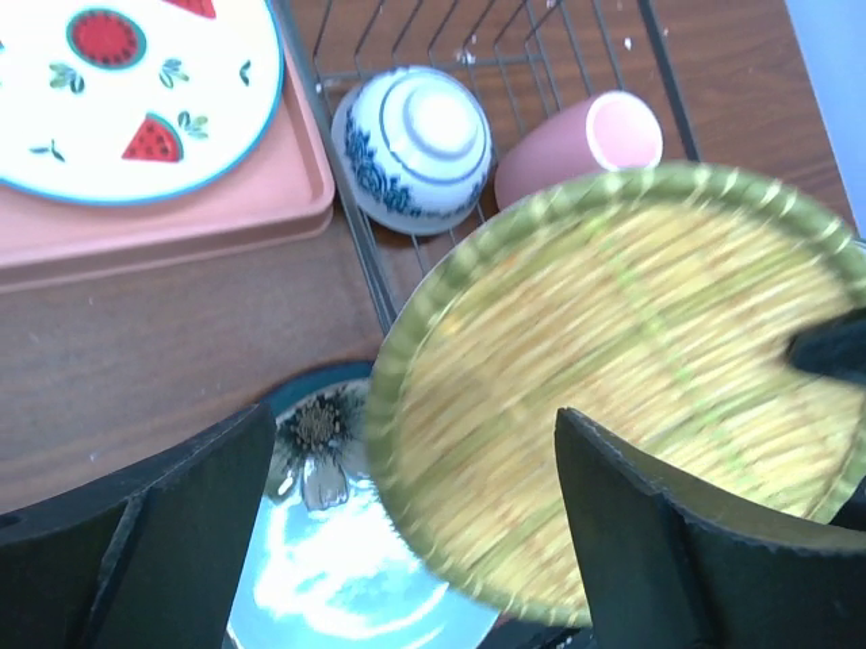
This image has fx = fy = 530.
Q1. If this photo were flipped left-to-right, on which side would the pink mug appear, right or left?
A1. Left

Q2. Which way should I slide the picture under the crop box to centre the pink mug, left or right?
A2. Left

